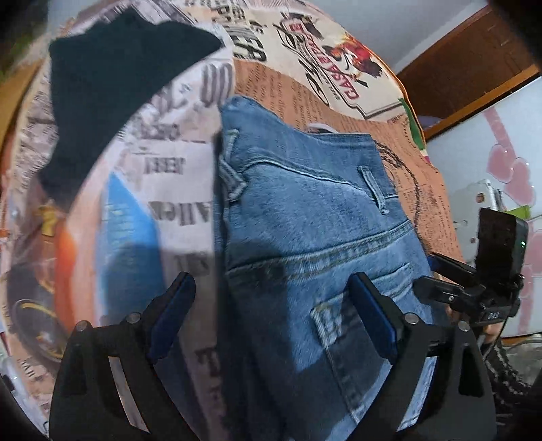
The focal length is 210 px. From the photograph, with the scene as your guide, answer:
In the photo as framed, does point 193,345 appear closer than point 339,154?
Yes

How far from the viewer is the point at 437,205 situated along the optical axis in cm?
29.3

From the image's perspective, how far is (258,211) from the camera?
10.5cm

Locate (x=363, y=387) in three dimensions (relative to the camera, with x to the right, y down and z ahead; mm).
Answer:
(51, 93, 78)

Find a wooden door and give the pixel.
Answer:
(457, 68)

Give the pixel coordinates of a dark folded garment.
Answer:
(111,88)

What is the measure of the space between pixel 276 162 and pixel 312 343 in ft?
0.32

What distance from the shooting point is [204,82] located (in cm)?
15.9

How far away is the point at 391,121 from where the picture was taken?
1.177ft

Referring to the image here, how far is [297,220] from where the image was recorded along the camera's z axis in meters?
0.11

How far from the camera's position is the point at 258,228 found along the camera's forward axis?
0.10 metres

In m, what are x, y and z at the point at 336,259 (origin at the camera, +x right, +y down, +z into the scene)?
(0.035, 0.022, 0.108)

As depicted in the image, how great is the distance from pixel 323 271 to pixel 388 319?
4.2 centimetres

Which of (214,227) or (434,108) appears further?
(434,108)

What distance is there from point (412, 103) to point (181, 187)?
2.32 metres

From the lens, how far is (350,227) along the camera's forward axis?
0.12 m

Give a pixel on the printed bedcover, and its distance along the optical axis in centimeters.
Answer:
(162,163), 13.3 centimeters

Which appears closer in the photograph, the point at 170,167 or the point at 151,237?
the point at 151,237

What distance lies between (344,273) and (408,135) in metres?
0.43

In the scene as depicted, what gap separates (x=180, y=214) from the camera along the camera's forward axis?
0.417 feet
